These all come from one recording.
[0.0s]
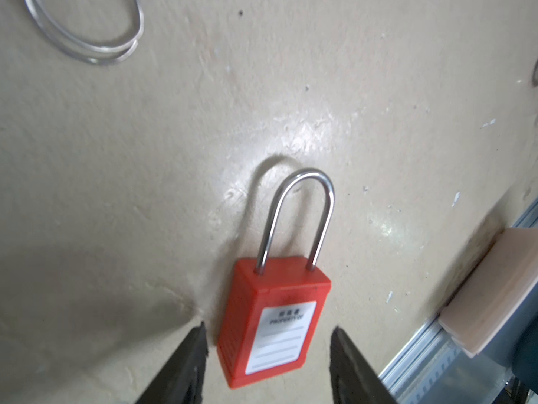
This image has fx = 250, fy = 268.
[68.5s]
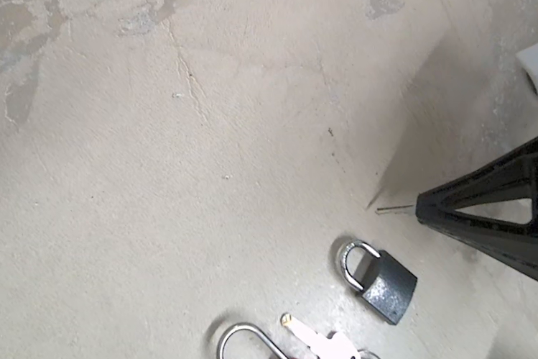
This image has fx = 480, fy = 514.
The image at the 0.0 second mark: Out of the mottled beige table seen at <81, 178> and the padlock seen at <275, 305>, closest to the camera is the mottled beige table.
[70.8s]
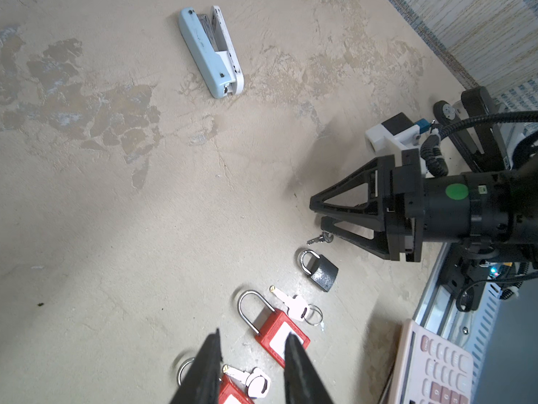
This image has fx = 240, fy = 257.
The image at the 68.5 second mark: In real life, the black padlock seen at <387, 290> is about 5 centimeters long.
